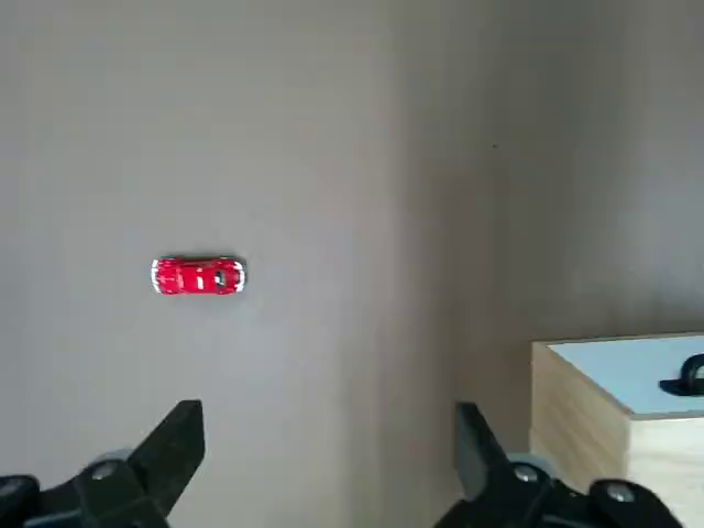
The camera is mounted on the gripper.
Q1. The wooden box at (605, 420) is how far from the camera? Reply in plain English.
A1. It's about 417 mm away.

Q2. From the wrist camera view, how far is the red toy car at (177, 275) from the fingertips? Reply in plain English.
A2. Distance is 440 mm.

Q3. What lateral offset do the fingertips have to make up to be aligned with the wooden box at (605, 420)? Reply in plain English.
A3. Should be 252 mm right.

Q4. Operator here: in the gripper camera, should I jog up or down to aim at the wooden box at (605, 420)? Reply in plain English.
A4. It's down.

